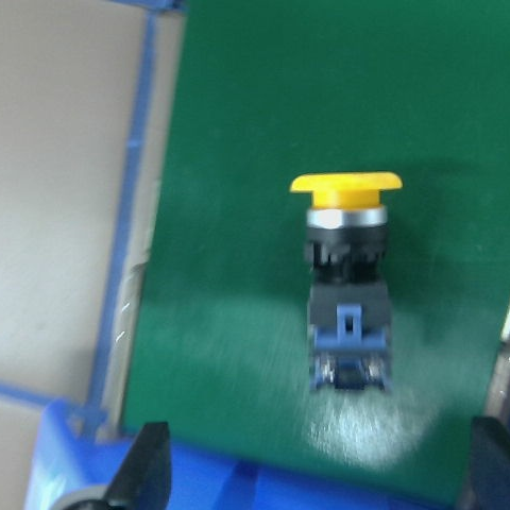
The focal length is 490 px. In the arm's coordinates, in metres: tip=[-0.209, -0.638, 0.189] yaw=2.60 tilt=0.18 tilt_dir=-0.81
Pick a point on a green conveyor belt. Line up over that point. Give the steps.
Green conveyor belt: at (439, 92)
Spot straight below the gripper: (330, 372)
Error right in the picture: about 0.051 m
Error up in the picture: about 0.134 m
Picture right, in the arm's axes = (cos(yaw), sin(yaw)) = (cos(2.60), sin(2.60)) = (-0.857, 0.516)
Picture up, in the arm's axes = (-sin(yaw), cos(yaw)) = (-0.516, -0.857)
Move = error right * picture right + error up * picture up = 0.051 * (-0.857, 0.516) + 0.134 * (-0.516, -0.857) = (-0.113, -0.089) m
Target = tip + move = (-0.209, -0.638) + (-0.113, -0.089) = (-0.322, -0.727) m
Distance to move = sqrt((-0.113)^2 + (-0.089)^2) = 0.144 m
Lined up to begin with (within 0.02 m)? 0.144 >= 0.02, so no
